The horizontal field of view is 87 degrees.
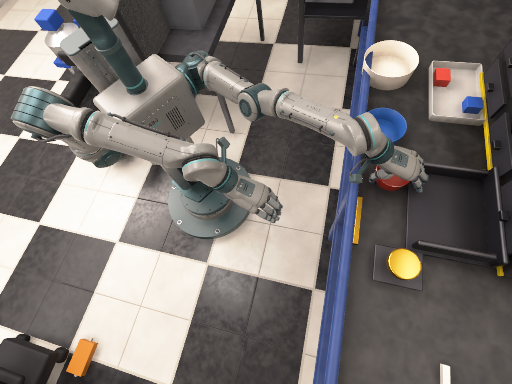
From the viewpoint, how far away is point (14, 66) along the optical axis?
2.525 metres

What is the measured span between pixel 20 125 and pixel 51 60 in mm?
2650

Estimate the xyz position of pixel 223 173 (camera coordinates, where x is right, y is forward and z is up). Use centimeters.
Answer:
(-7.0, 58.3, 4.0)

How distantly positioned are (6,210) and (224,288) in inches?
64.82

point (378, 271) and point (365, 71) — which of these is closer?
point (378, 271)

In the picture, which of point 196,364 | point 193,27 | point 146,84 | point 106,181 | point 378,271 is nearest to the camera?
point 378,271

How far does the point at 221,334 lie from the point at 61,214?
1.323 m

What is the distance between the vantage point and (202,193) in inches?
61.32

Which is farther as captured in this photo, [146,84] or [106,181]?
[106,181]

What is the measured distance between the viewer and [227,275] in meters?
1.505

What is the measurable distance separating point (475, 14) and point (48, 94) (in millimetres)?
1330

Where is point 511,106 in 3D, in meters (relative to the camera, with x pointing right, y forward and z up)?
(0.627, 0.666, 0.210)

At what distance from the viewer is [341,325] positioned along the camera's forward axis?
0.587 m

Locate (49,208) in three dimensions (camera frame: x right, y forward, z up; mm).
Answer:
(-1395, 1834, -111)

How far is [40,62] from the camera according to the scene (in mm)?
2501

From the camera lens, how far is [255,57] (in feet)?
7.134

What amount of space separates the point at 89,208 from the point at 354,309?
69.85 inches

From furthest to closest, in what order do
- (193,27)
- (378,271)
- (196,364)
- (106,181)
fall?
(106,181) → (193,27) → (196,364) → (378,271)

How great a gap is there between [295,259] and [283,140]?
0.788 m

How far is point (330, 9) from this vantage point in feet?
5.710

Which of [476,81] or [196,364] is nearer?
[476,81]

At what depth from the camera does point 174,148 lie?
55.0 centimetres

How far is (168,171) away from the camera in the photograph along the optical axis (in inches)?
54.05
